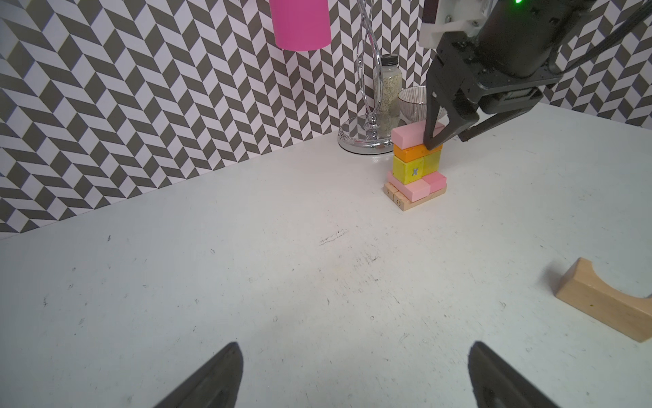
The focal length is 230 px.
Tell me how far the end effector's fingertips are from the tower at [416, 169].

approx. 25.8cm

